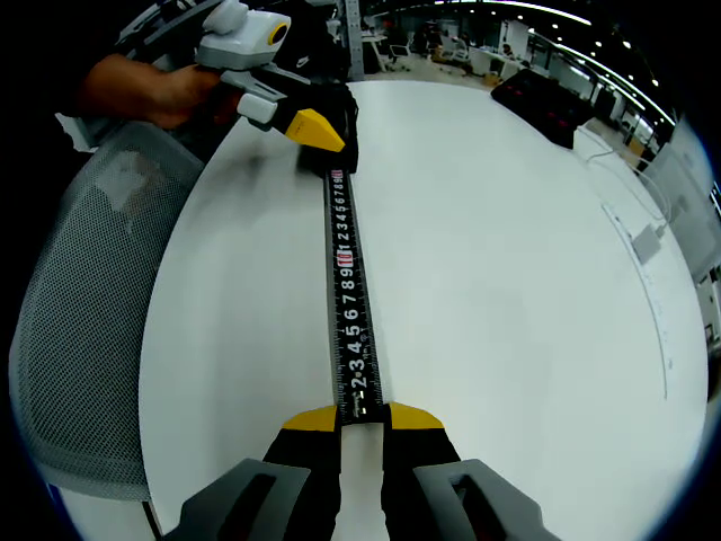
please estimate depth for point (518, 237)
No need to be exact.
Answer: Around 17 centimetres.
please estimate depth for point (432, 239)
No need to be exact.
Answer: Around 17 centimetres.
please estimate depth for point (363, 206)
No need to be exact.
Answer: Around 19 centimetres.
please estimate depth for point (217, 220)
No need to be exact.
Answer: Around 21 centimetres.
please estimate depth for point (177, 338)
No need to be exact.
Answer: Around 15 centimetres.
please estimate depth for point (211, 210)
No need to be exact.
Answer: Around 22 centimetres.
